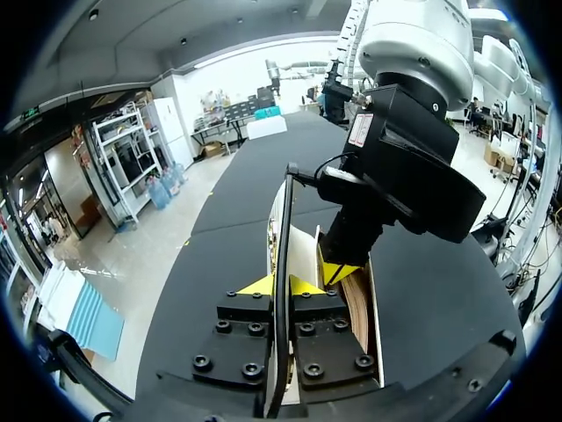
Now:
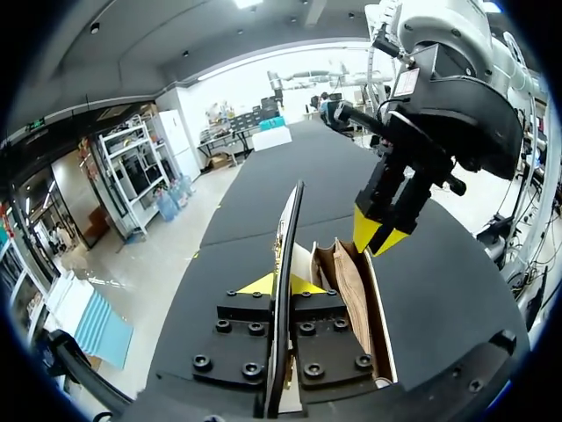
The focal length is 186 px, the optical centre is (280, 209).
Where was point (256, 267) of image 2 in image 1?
[249, 254]
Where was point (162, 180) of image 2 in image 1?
[155, 168]
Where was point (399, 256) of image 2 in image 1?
[394, 248]
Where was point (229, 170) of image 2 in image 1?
[222, 158]
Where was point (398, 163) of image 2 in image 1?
moved
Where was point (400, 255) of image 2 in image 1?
[395, 248]
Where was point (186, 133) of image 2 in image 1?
[180, 120]
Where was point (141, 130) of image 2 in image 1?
[135, 117]
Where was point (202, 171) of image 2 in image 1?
[195, 160]
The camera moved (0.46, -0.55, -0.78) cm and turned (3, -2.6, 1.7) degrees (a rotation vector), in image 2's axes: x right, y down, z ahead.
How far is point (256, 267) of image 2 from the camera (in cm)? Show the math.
In image 1: (249, 254)
Lens distortion: small
Without the rotation = (249, 254) rotated by (-3, 2.6, -1.7) degrees = (259, 265)
Parallax in x = 259 − 256 = 3 px, too small to triangulate
Depth by eye ≈ 39.5 cm
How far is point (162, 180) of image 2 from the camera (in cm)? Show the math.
In image 1: (155, 168)
Lens distortion: too large to triangulate
Depth by eye ≈ 347.3 cm
